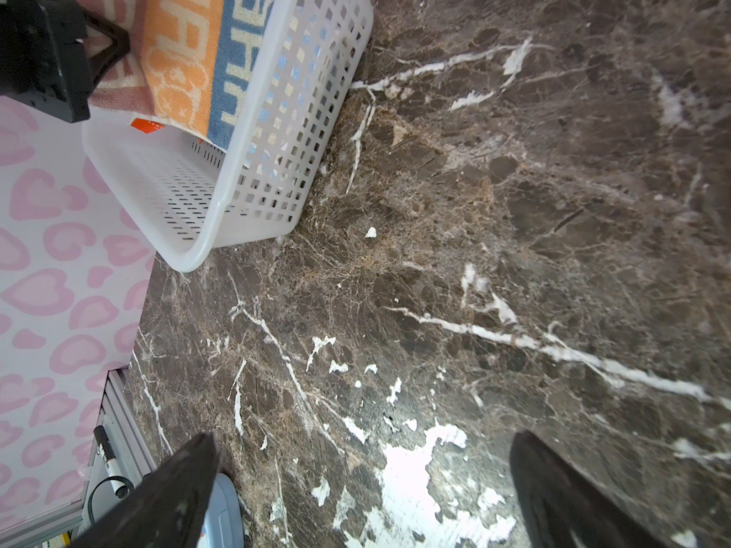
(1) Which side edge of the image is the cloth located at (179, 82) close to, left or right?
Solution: left
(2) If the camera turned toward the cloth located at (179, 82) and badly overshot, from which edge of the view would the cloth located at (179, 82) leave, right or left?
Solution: right
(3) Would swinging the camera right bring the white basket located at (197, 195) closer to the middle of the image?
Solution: no
